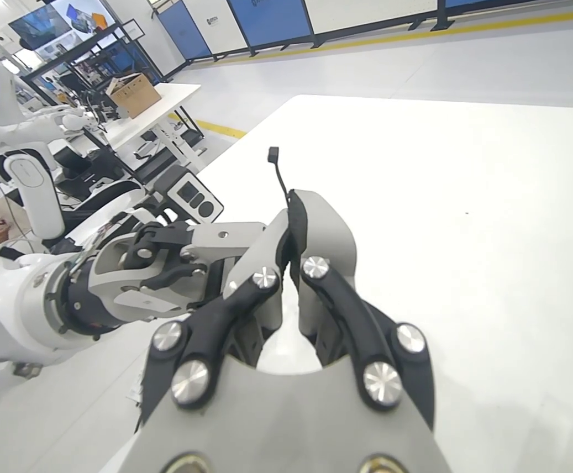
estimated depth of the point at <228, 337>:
7.6 centimetres
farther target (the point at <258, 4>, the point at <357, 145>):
The point at <258, 4>
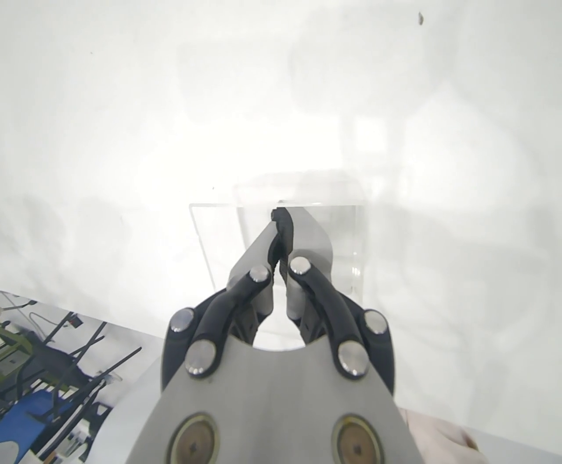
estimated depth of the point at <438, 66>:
8.8 centimetres
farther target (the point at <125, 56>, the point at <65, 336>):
The point at <65, 336>
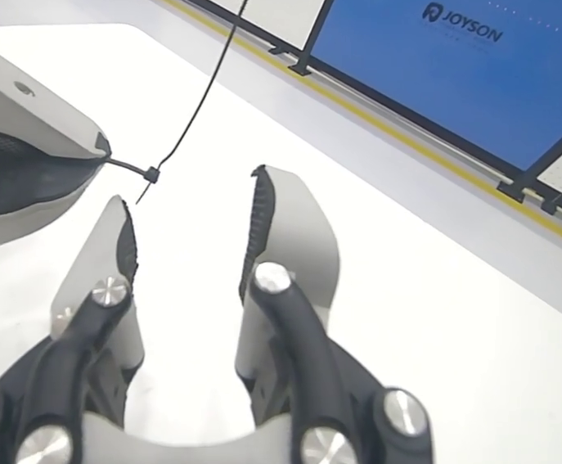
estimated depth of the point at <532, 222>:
188.9 centimetres
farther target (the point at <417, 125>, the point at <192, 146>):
The point at <417, 125>
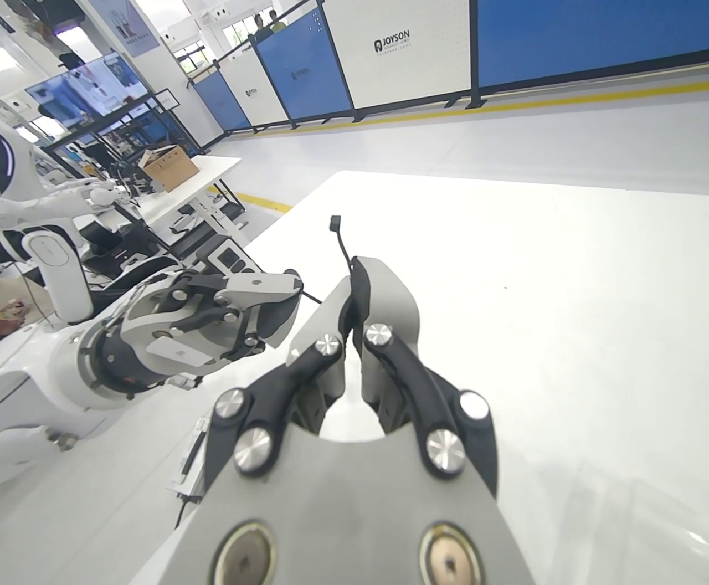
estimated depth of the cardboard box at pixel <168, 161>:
136.2 centimetres
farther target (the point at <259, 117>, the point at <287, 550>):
The point at <259, 117>
